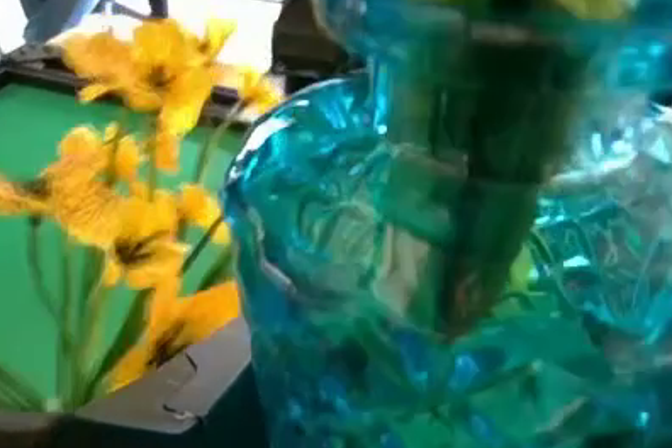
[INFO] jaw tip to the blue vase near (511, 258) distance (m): 0.052
